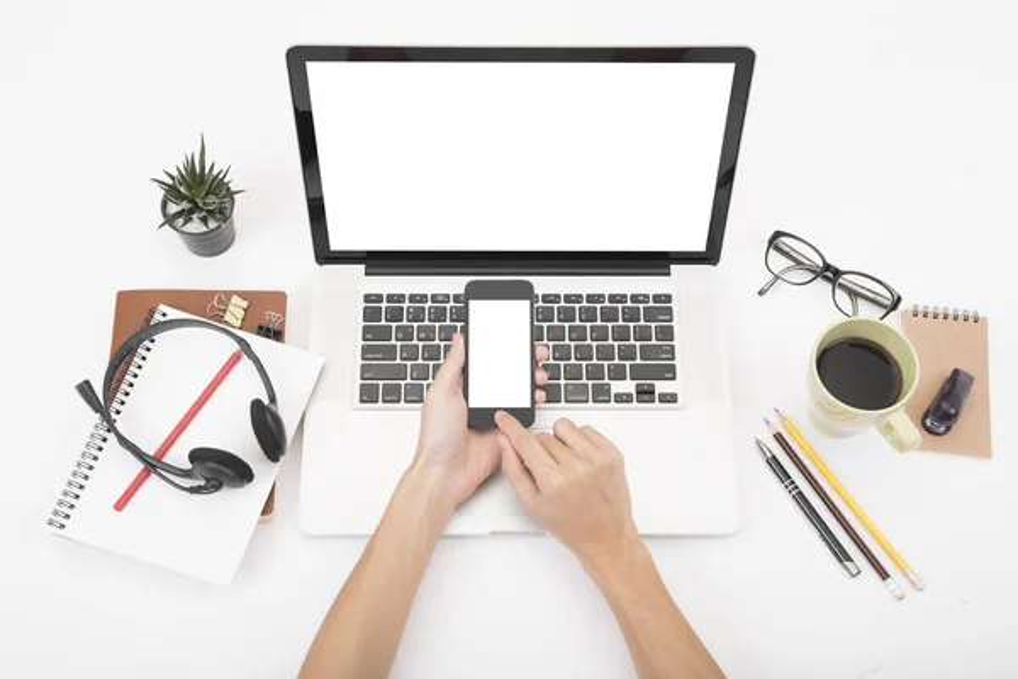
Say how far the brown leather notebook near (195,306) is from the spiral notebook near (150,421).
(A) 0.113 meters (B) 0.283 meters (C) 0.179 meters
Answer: (A)
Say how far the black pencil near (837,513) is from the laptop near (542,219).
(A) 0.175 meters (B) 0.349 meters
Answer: (B)
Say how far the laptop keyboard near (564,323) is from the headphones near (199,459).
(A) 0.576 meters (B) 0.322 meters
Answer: (B)
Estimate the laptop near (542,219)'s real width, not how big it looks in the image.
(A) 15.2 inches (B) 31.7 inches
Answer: (A)
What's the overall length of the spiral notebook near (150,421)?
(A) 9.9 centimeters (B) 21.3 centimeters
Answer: (B)
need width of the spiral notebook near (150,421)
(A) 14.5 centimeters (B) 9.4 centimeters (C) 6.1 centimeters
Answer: (A)
